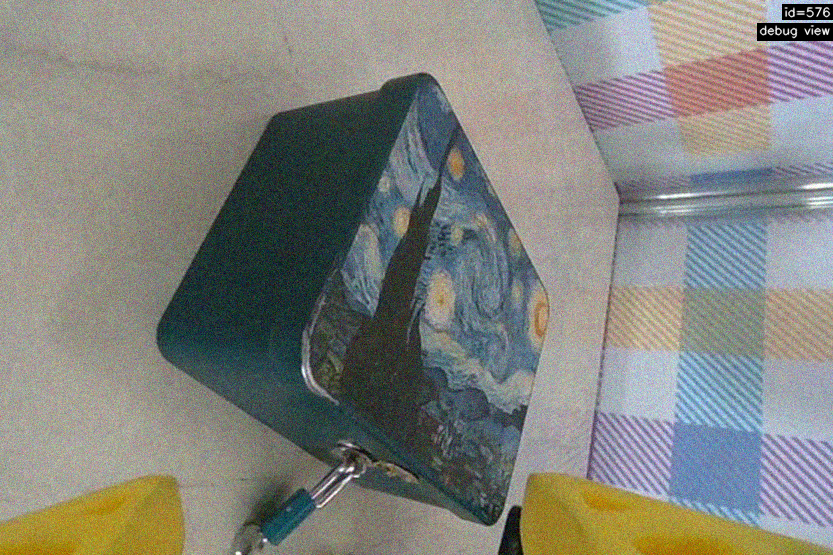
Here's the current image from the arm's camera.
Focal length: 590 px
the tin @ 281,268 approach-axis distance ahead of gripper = 0.10 meters
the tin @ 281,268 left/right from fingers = left by 0.02 meters
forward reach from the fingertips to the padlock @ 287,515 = 0.11 meters
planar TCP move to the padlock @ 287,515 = left by 0.03 meters, down by 0.12 meters
